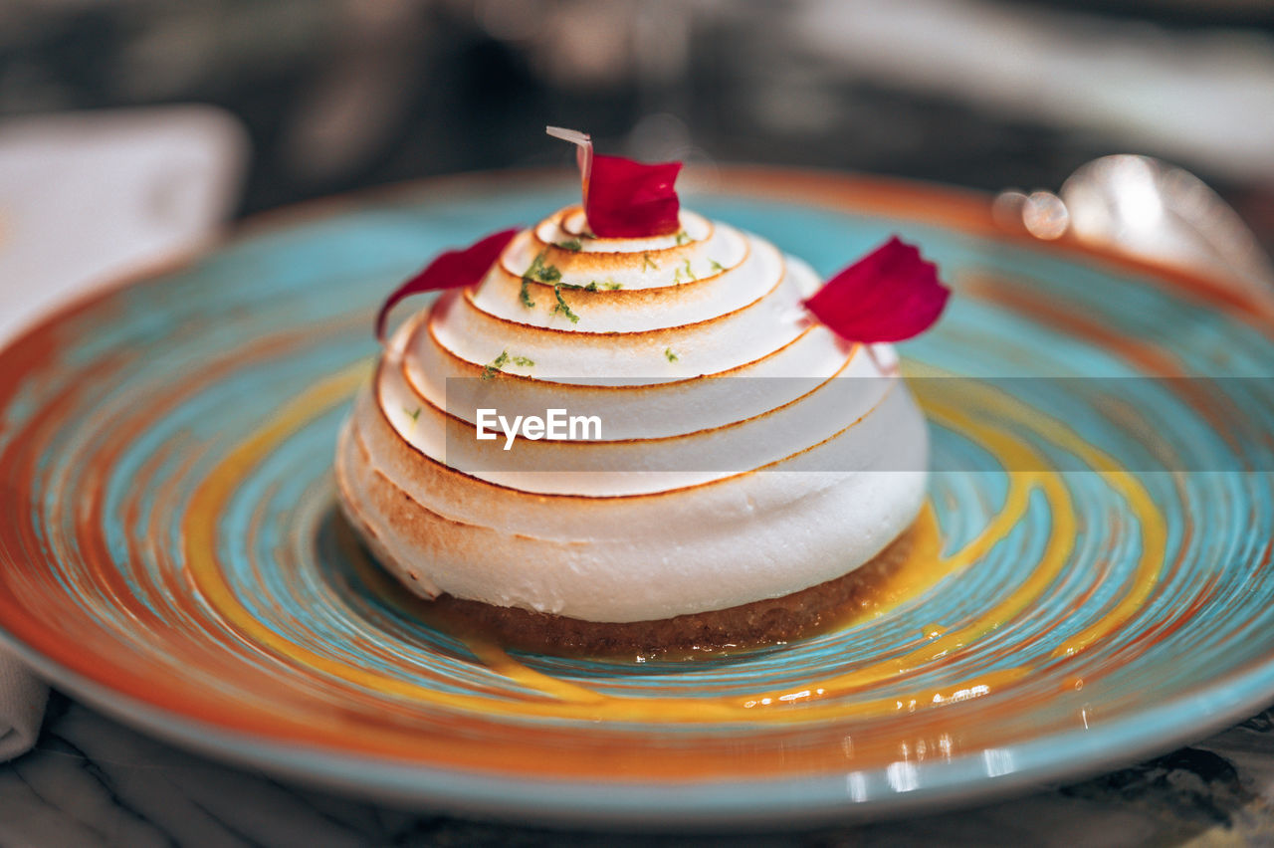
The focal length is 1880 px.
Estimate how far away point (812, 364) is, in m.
0.280
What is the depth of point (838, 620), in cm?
27.5
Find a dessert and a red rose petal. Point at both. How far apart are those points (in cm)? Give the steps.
Dessert: pixel (668, 442), depth ≈ 26.5 cm
Red rose petal: pixel (882, 296), depth ≈ 29.3 cm
Offset across the image ≈ 4.1 cm
Depth offset = 29.3 - 26.5 = 2.8 cm
Total distance = sqrt(offset across the image^2 + depth offset^2) = sqrt(4.1^2 + 2.8^2) = 5.0 cm
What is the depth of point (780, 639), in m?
0.271
